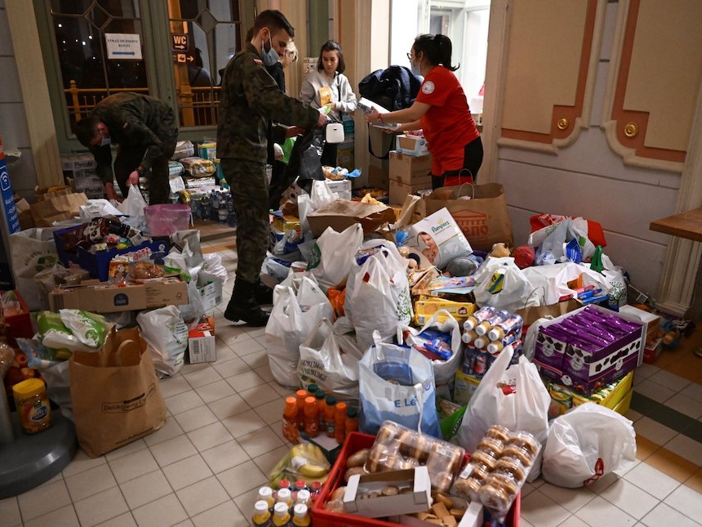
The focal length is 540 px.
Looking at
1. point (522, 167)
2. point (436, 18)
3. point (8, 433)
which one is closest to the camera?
point (8, 433)

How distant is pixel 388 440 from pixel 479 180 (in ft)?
8.51

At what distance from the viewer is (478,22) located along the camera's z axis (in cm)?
565

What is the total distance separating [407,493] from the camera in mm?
1502

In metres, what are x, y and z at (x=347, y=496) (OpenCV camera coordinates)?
(-0.01, 0.68, 1.57)

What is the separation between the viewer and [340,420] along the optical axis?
6.82 feet

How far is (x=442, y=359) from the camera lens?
219 cm

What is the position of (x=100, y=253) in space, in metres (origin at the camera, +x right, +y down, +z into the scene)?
(-1.26, -0.05, 2.71)

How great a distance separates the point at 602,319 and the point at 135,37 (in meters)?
4.43

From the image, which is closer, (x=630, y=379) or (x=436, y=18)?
(x=630, y=379)

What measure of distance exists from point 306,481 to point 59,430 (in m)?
1.01

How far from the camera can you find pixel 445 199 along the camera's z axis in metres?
3.22

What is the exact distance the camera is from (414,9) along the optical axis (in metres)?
5.30

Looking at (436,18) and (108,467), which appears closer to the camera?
(108,467)

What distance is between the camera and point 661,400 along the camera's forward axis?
2.45 meters

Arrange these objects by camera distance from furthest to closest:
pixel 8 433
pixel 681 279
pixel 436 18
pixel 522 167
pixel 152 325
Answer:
pixel 436 18 > pixel 522 167 > pixel 681 279 > pixel 152 325 > pixel 8 433

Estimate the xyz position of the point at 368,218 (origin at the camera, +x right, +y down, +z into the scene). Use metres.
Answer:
(0.10, -0.25, 2.95)

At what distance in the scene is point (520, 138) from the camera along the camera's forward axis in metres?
3.64

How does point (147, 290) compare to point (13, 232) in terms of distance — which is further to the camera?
point (13, 232)

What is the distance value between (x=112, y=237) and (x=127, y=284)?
0.46m

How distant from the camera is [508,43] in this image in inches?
140

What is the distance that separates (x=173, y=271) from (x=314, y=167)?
1.72m

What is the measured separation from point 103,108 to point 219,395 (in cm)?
207
